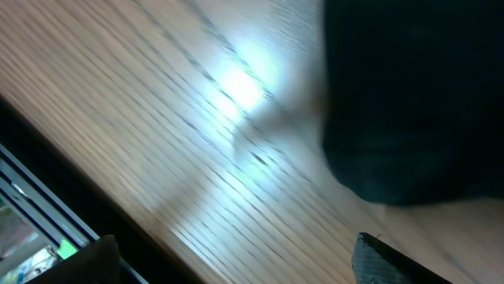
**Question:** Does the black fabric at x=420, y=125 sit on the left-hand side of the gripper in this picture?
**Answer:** Nope.

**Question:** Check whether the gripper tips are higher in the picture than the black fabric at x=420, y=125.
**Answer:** Nope.

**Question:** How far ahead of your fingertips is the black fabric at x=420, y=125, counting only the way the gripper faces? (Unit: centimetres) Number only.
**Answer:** 1.5

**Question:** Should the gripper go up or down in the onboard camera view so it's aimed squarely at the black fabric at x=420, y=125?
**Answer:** up

